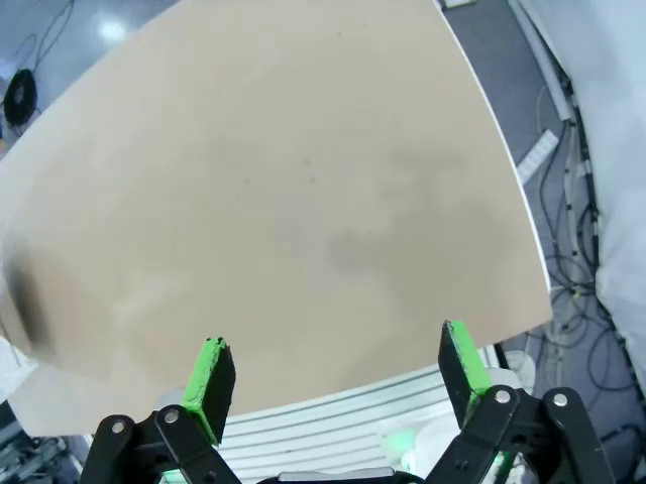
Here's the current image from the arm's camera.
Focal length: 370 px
What depth would a depth sensor at the camera report for the point at column 599, row 288?
Roughly 45 in
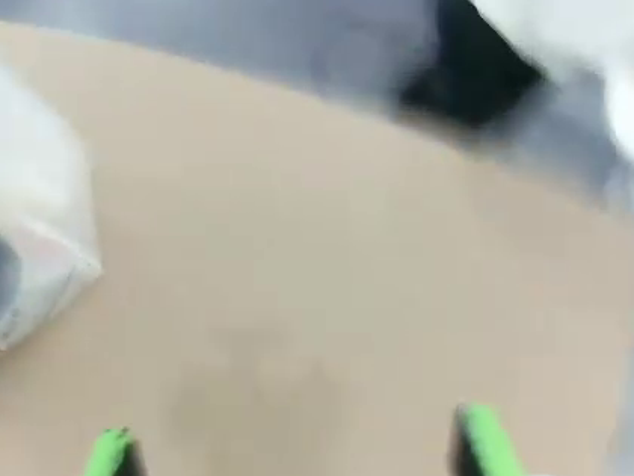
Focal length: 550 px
What depth would a depth sensor at the camera report for the point at column 195, row 49?
Roughly 62 in
